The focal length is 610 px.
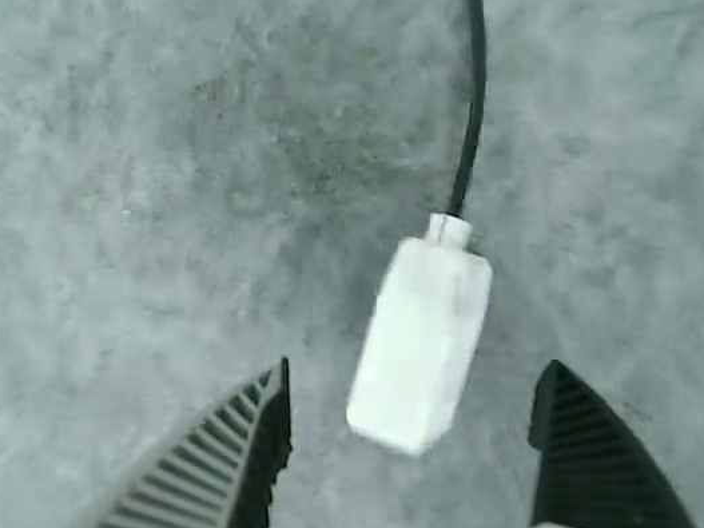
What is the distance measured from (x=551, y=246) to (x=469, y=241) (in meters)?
0.020

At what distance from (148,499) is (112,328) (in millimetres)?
94

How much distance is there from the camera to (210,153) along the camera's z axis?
0.151 metres

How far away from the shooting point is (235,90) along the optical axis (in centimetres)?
14.6

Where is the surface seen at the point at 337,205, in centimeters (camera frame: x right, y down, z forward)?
(-0.4, -1.5, 15.4)

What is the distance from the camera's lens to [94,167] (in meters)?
0.154

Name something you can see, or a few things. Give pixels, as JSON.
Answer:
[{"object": "small white block", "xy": [420, 342]}]

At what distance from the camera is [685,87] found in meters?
0.141

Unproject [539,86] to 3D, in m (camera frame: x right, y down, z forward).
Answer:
(0.043, -0.041, 0.142)

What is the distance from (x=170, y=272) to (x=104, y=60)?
5.4cm

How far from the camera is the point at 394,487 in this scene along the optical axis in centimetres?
18.2

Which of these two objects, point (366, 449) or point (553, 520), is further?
point (366, 449)

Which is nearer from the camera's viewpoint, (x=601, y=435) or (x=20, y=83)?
(x=601, y=435)

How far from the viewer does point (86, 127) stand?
0.151 metres

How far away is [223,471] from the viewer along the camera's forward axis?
9.1cm

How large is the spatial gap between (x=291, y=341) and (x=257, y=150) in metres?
0.053

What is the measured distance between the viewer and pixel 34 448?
18.5 cm
